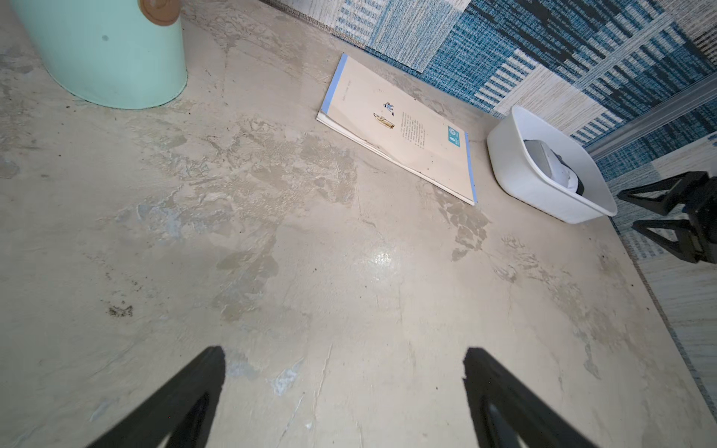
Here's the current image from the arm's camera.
front-most of the surface at [223, 103], the surface at [289, 249] = surface at [289, 249]
front-most of the surface at [219, 148], the surface at [591, 58] = surface at [219, 148]
front-most of the surface at [228, 362], the surface at [186, 399] = surface at [186, 399]
range to the surface at [540, 283] (cm) = 37.3
real distance the surface at [591, 58] to the surface at [219, 148] (cm) = 69.8
spatial distance the surface at [186, 399] to the surface at [540, 283] (cm) = 45.0
direct distance the surface at [223, 103]–the surface at [289, 249] (cm) = 16.9
